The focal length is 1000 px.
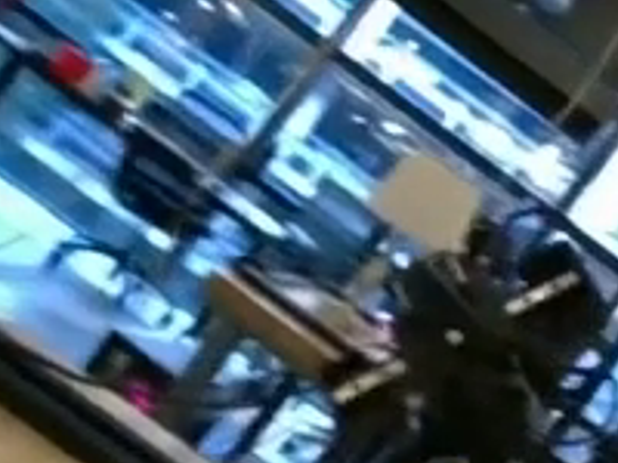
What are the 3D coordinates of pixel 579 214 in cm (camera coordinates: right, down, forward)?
(127.7, -8.8, 465.0)

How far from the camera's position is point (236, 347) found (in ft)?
6.623

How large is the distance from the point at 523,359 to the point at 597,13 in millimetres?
4466

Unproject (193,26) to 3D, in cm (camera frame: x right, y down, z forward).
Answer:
(-48.3, -91.5, 487.4)

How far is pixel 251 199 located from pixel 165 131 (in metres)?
0.488

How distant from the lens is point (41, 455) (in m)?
0.753

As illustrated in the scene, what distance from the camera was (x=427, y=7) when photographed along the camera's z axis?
15.854 feet

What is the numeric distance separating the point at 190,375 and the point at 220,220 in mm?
2582

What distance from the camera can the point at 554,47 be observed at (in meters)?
4.752

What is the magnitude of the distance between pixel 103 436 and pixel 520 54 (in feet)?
13.891

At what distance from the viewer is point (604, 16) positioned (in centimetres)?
474.9

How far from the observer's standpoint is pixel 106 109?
4737 millimetres

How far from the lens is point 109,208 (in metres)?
4.678

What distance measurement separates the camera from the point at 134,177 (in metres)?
4.706

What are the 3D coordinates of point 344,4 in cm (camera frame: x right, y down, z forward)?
(18.8, -103.8, 481.9)

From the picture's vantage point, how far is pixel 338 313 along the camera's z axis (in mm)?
2199
